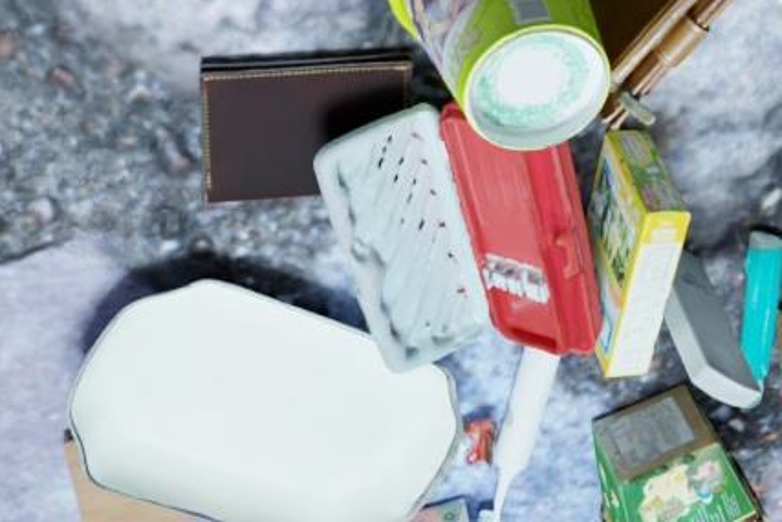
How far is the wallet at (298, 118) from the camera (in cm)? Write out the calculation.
Edges: (201, 99), (411, 99)
Actual size across the line of sight ≈ 12.3 cm
Size in the image = 411 - 201 = 210 px
Focal length ≈ 1680 px
Depth = focal length × actual size / size in the image = 1680 × 12.3 / 210 = 98.4 cm
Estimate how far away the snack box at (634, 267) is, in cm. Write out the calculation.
Edges: (638, 127), (638, 376)
Actual size across the line of sight ≈ 16.0 cm
Size in the image = 376 - 127 = 249 px
Depth = focal length × actual size / size in the image = 1680 × 16.0 / 249 = 108.0 cm
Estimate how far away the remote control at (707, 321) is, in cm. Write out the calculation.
Edges: (680, 256), (751, 408)
Actual size across the line of sight ≈ 11.0 cm
Size in the image = √((751 - 680)² + (408 - 256)²) = 168 px
Depth = focal length × actual size / size in the image = 1680 × 11.0 / 168 = 110.0 cm
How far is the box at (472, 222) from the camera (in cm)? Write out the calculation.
Edges: (338, 238), (589, 238)
Actual size across the line of sight ≈ 15.4 cm
Size in the image = 589 - 338 = 251 px
Depth = focal length × actual size / size in the image = 1680 × 15.4 / 251 = 103.1 cm
